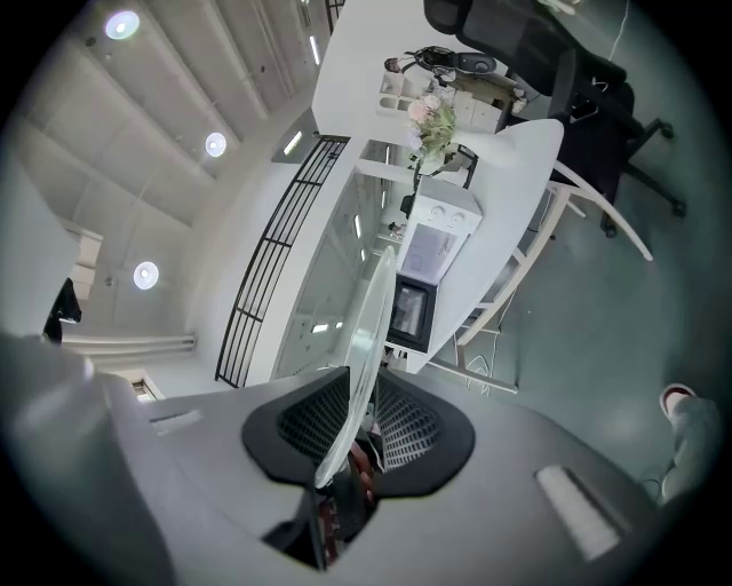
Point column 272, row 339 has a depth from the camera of 2.73 m.
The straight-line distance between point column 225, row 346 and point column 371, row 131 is 5.18 m.
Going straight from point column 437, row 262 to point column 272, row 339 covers 2.94 m.
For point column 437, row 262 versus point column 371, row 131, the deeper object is point column 371, row 131.
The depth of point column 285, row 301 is 2.81 m.
